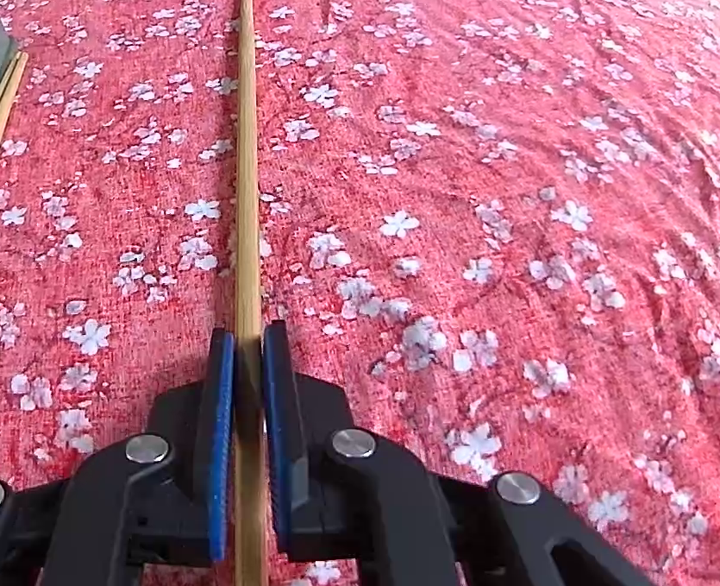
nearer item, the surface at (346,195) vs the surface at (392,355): the surface at (392,355)
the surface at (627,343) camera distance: 0.135 m
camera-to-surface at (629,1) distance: 0.242 m
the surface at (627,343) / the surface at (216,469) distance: 0.114 m
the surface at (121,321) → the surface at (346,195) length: 0.077 m
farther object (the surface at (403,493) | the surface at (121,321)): the surface at (121,321)
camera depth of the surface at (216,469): 0.072 m
